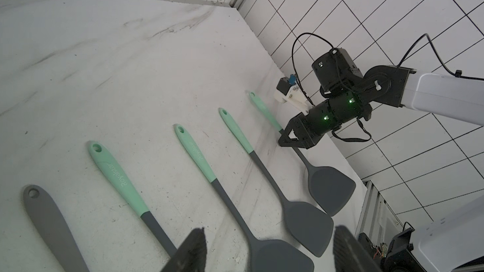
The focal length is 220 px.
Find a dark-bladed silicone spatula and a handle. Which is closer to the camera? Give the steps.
Dark-bladed silicone spatula: pixel (281, 266), depth ≈ 35.2 cm
Handle: pixel (105, 160), depth ≈ 28.1 cm
Compare the depths: 28.1 < 35.2
Closer to the camera: handle
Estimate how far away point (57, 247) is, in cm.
22.1
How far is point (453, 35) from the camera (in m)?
0.499
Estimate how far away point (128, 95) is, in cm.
35.1
